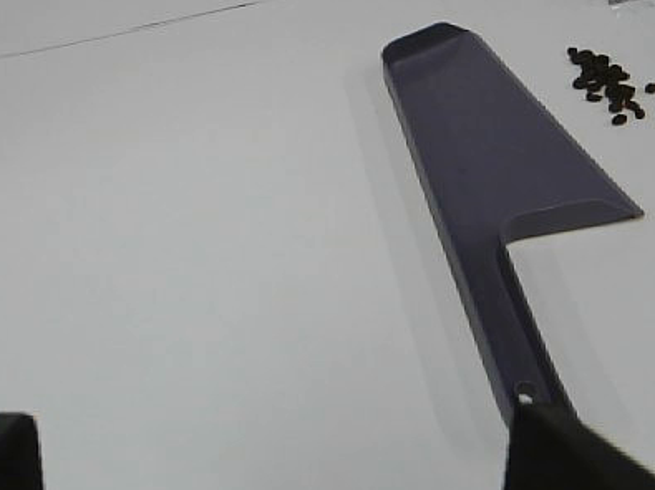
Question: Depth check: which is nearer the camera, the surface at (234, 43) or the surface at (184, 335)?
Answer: surface at (184, 335)

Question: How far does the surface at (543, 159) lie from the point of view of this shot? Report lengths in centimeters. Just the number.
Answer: 53.8

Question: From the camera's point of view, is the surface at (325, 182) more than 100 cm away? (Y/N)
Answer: N.

